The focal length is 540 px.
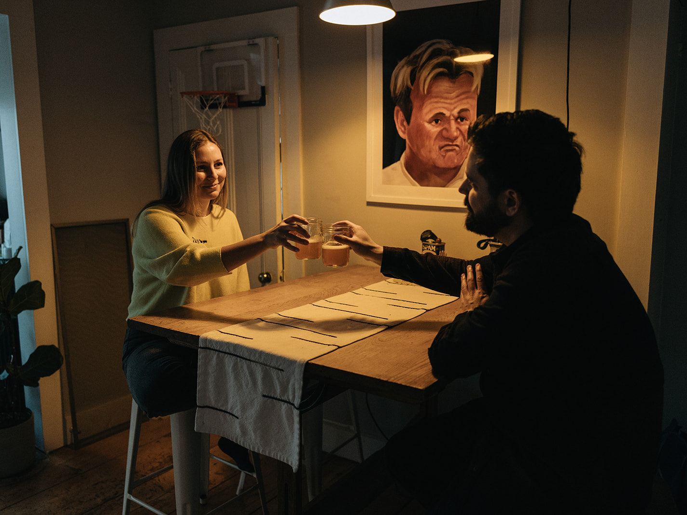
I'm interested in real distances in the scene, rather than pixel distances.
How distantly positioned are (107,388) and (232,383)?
2015 mm

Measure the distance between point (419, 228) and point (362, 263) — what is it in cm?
36

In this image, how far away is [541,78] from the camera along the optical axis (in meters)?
2.15

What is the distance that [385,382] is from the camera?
46.7 inches

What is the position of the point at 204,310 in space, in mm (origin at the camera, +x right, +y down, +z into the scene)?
(-465, 177, 1834)

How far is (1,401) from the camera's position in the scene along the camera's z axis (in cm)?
266

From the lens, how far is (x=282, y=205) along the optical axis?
2.87 meters

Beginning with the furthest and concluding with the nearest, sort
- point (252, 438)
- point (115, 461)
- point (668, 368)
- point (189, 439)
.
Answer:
point (115, 461)
point (668, 368)
point (189, 439)
point (252, 438)

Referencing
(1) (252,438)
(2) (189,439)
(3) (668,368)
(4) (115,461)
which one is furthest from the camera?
(4) (115,461)

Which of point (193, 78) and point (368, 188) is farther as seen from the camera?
point (193, 78)

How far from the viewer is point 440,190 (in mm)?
2413

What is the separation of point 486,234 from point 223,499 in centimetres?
174

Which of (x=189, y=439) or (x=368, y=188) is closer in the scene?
(x=189, y=439)

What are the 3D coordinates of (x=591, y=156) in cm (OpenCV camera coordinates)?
(96, -39, 208)

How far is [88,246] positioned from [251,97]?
1215 mm

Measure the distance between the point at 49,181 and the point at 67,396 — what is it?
3.74 feet

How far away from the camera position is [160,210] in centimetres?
206

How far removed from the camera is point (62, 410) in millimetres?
2884

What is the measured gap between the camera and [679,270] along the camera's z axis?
2279 mm

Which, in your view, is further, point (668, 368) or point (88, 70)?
point (88, 70)

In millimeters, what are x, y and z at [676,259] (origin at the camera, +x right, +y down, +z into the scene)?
(1419, 10, 2279)

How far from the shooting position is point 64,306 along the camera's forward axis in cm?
291

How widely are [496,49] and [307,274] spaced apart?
141 centimetres
